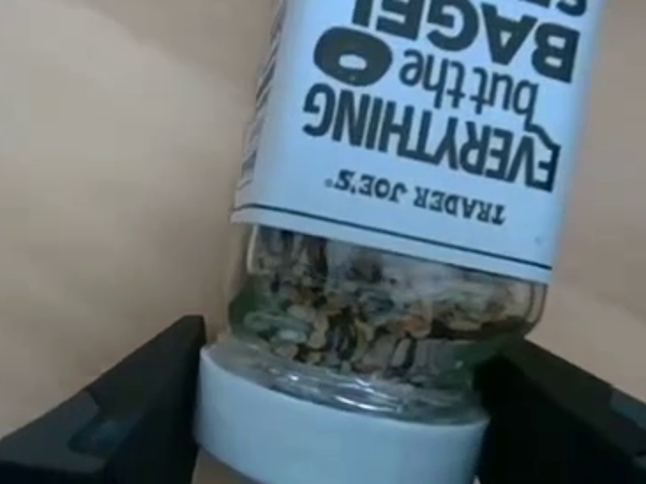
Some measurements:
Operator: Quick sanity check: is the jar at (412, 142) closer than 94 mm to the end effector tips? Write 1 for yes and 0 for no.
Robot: 1
